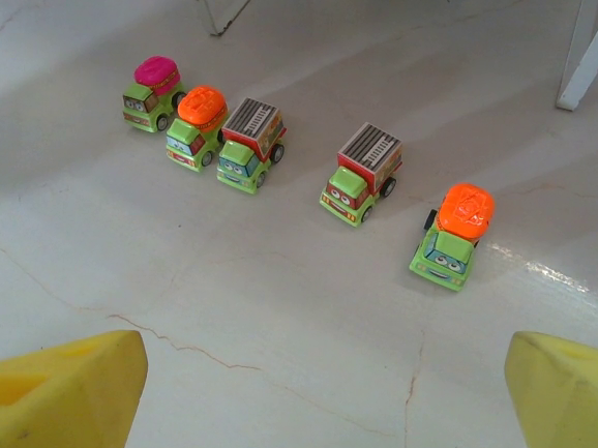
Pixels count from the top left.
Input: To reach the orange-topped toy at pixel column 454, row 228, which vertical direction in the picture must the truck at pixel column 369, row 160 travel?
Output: down
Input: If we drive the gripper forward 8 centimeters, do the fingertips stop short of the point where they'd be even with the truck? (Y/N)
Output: Y
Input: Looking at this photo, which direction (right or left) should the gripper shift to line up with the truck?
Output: right
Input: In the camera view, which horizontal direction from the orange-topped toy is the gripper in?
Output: left
